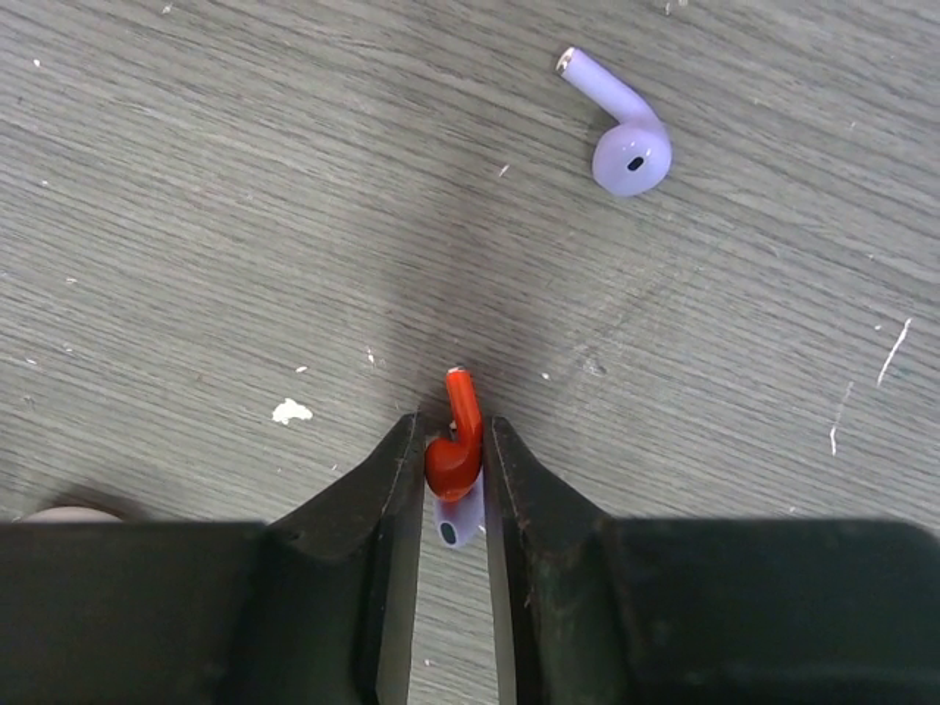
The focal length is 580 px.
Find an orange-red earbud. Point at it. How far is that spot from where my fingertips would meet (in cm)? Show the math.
Where the fingertips would meet: pixel (453, 428), depth ≈ 14.9 cm
Orange-red earbud: pixel (451, 461), depth ≈ 13.9 cm
Ahead = object depth − fingertip depth = 13.9 − 14.9 = -1.0 cm
Right of the fingertips ≈ 0.0 cm
Down from the fingertips ≈ 0.7 cm
Distance = √(ahead² + right² + down²) = √((-1.0)² + 0.0² + 0.7²) = 1.2 cm
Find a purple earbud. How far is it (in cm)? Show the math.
Position in the image: (635, 150)
Edges: (599, 64), (642, 191)
Span in pixels = √((642 − 599)² + (191 − 64)²) = 134 px
Real span ≈ 2.7 cm
Depth = focal length × real span ÷ span in pixels = 580 × 2.7 ÷ 134 = 11.7 cm
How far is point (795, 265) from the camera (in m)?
0.134
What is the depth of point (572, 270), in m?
0.137
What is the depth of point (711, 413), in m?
0.148
